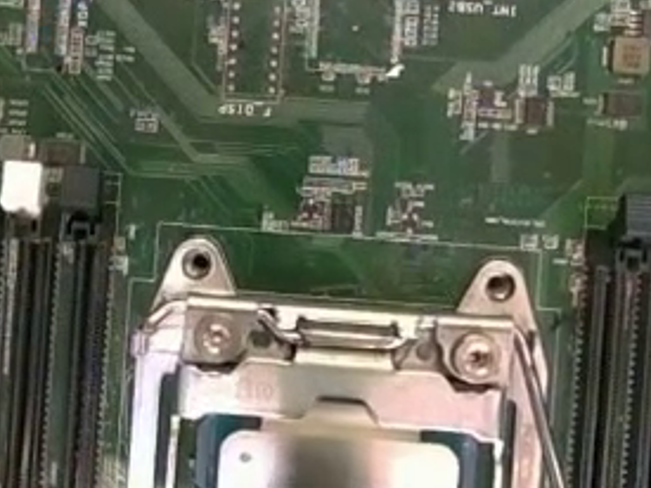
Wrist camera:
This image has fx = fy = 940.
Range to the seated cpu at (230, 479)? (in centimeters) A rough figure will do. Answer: 17 cm.
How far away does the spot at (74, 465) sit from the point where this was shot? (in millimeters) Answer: 173 mm.
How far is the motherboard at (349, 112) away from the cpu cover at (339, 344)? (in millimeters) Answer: 42 mm.
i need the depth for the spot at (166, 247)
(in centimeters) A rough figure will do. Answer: 17 cm.
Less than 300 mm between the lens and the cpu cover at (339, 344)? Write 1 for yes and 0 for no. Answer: 1
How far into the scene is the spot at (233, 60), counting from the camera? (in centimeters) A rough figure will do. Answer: 17 cm.
